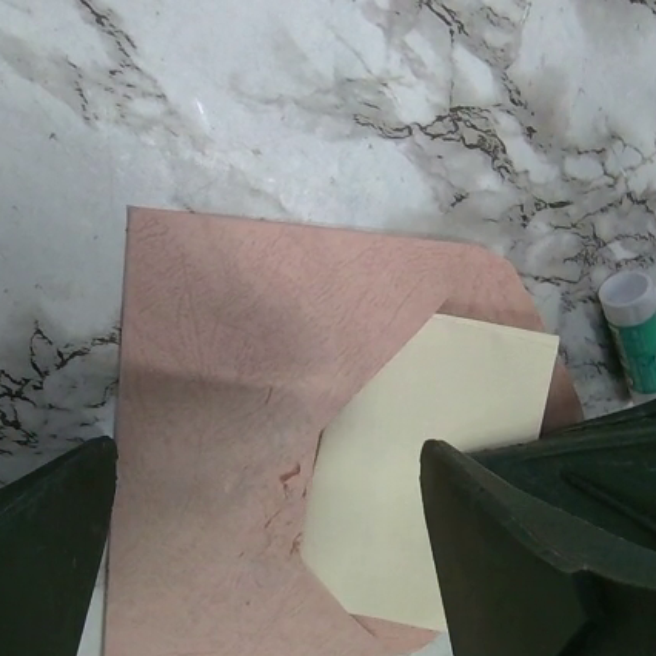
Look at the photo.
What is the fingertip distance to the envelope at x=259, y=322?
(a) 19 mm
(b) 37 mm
b
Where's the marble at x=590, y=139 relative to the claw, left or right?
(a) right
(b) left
a
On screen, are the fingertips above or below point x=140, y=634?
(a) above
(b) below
a
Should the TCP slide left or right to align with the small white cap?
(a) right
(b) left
a
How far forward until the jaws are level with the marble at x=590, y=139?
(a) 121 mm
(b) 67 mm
a
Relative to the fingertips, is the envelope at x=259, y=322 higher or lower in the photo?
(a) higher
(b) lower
a
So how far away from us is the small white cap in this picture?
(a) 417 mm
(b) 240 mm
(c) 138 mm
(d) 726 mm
b
